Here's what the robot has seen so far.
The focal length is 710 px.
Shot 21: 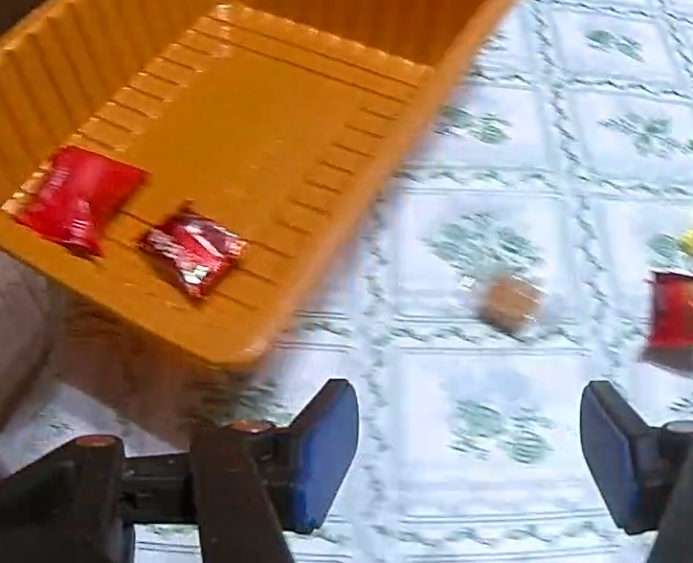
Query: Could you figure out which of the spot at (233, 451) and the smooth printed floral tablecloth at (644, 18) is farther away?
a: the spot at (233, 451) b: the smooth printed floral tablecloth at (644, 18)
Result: b: the smooth printed floral tablecloth at (644, 18)
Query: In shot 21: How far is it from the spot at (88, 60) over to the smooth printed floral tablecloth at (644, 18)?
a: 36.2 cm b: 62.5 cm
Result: a: 36.2 cm
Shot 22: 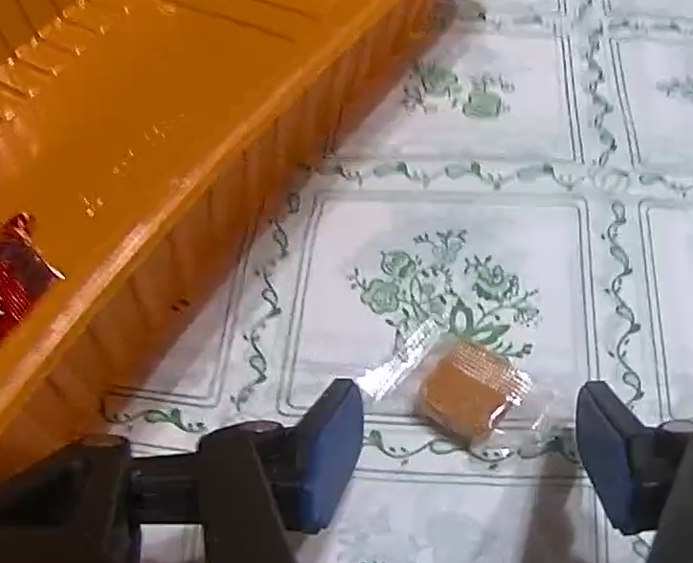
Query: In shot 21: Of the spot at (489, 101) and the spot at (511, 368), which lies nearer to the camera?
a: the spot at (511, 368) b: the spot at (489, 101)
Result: a: the spot at (511, 368)
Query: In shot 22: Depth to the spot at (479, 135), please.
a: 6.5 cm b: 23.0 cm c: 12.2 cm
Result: b: 23.0 cm
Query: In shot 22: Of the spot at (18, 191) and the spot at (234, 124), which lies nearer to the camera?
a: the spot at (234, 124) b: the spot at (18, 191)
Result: a: the spot at (234, 124)
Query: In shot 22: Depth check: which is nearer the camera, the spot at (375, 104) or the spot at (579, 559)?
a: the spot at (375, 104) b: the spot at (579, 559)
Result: b: the spot at (579, 559)
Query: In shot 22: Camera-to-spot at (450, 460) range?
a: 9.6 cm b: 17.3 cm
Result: b: 17.3 cm
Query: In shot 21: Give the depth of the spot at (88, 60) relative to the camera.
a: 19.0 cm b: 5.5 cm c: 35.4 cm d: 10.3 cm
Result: c: 35.4 cm
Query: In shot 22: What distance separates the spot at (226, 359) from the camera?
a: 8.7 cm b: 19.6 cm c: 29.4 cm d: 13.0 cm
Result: b: 19.6 cm
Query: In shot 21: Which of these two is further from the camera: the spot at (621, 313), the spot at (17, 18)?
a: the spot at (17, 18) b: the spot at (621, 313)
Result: a: the spot at (17, 18)
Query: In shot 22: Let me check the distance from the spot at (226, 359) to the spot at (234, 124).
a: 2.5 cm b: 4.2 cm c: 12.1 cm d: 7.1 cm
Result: d: 7.1 cm
